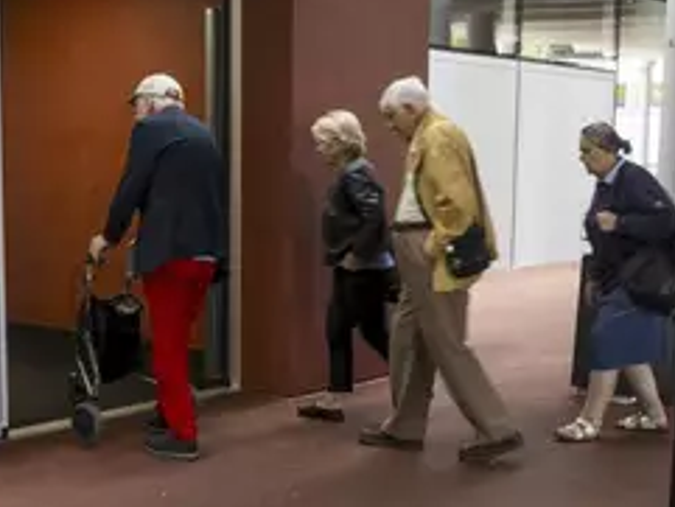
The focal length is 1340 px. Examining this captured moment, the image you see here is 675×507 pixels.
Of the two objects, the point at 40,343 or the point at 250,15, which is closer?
the point at 250,15

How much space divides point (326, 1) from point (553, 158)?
7.14 meters

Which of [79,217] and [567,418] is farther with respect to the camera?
[79,217]

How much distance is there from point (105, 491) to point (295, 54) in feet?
8.25

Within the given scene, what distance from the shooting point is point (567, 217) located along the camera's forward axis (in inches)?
550

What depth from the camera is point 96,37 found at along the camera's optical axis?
7.82 meters

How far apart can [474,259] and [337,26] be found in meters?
2.00

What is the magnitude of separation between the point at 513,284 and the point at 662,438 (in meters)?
5.96

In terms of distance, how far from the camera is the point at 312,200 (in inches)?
265

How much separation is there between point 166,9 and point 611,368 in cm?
315

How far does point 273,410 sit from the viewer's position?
650 centimetres

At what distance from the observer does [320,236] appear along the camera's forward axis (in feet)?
22.3

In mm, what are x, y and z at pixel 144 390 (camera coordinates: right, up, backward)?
(-983, -701, -6837)

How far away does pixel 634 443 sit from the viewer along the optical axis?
592 centimetres

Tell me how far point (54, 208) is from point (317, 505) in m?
3.89

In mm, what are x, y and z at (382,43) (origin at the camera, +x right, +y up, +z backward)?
(241, 1108, -7204)

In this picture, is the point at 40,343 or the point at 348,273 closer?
the point at 348,273

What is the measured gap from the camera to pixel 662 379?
677cm

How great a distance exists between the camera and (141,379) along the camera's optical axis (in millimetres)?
6971

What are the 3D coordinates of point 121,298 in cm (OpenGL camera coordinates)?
(-92, -19, -575)

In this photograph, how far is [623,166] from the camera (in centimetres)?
568
